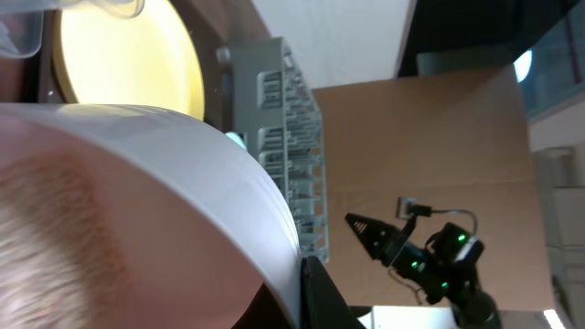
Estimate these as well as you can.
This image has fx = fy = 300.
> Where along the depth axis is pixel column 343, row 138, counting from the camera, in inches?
45.1
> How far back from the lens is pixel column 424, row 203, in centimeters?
107.3
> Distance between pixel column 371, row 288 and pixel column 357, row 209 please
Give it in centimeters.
28.9
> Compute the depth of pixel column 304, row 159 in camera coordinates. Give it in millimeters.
896
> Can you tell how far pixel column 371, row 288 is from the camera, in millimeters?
1083
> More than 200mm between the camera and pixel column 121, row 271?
Nope.
